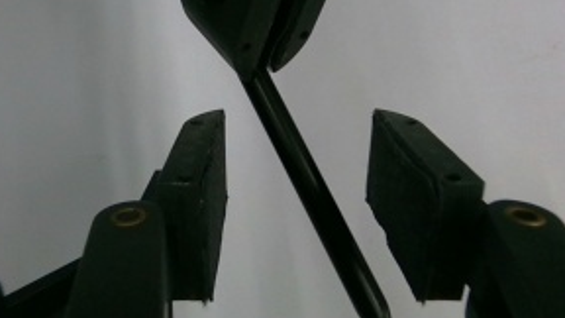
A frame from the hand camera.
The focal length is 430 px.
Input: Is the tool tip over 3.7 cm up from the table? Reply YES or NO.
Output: YES.
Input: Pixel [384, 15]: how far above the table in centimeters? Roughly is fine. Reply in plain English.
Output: Relative to the table, the height of pixel [384, 15] is 0 cm.
